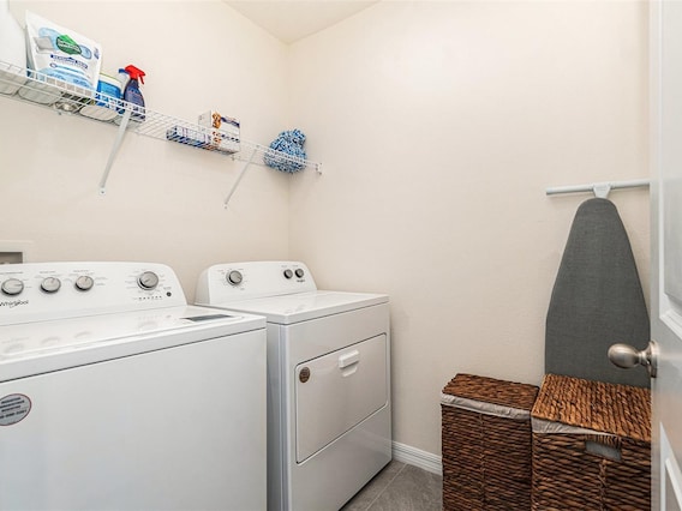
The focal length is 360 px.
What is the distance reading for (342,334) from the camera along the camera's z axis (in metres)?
1.53

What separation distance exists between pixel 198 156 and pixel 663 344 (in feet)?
6.48

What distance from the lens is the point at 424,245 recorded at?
183 cm

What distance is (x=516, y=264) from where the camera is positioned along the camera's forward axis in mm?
1565

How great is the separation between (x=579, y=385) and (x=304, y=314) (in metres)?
1.05

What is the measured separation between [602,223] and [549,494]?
95cm

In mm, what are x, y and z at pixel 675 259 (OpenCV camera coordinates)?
(482, 6, 493)

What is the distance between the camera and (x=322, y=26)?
222cm

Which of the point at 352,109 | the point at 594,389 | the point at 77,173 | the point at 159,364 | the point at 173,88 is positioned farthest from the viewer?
the point at 352,109

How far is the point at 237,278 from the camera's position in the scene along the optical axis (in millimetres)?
1738

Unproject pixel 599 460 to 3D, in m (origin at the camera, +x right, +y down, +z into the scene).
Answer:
(0.73, 0.58, 0.97)

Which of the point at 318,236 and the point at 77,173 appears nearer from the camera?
the point at 77,173

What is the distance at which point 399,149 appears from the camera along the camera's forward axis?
1.92 metres

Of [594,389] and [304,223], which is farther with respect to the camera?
[304,223]

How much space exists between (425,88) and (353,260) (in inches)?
39.7

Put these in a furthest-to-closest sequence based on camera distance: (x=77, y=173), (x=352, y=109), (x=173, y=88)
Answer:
(x=352, y=109), (x=173, y=88), (x=77, y=173)

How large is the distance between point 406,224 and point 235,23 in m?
1.54

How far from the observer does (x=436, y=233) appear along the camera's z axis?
179 cm

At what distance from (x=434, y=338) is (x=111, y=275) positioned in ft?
4.73

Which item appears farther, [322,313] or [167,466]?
[322,313]

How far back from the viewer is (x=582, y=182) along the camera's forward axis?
142 centimetres

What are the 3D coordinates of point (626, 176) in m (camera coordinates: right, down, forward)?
(1.11, -0.30, 1.33)

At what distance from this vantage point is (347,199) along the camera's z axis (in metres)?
2.12
